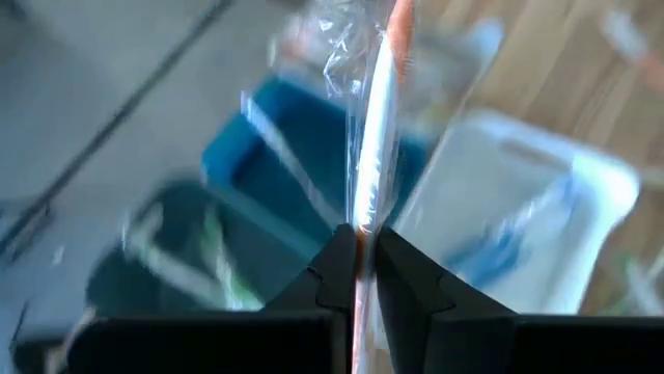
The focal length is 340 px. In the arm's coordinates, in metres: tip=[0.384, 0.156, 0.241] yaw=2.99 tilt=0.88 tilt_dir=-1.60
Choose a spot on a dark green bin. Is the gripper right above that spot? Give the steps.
Dark green bin: pixel (166, 287)
Going straight down, the gripper lands at: (365, 248)
Offset right in the image ≈ -0.206 m
Offset up in the image ≈ 0.043 m, ignoring height (the point only appears below the landing spot because of the viewpoint)
Image right, in the arm's axes = (cos(yaw), sin(yaw)) = (cos(2.99), sin(2.99)) = (-0.989, 0.151)
Image up, in the arm's axes = (-sin(yaw), cos(yaw)) = (-0.151, -0.989)
Move = offset right * image right + offset up * image up = -0.206 * (-0.989, 0.151) + 0.043 * (-0.151, -0.989) = (0.197, -0.074) m
Target = tip + move = (0.384, 0.156) + (0.197, -0.074) = (0.581, 0.082) m
Distance to move = sqrt(0.197^2 + (-0.074)^2) = 0.210 m
Lined up (within 0.02 m)? 0.210 >= 0.02, so no
